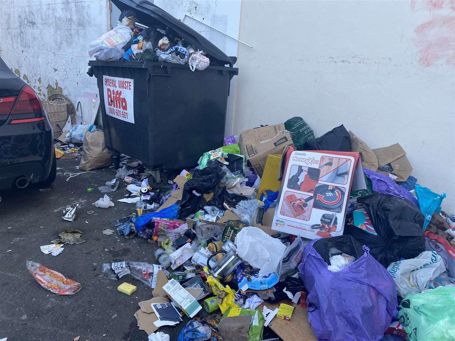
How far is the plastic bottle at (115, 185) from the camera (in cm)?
414.1
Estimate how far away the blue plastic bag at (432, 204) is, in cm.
267.2
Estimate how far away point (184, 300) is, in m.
2.195
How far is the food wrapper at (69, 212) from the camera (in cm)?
326.6
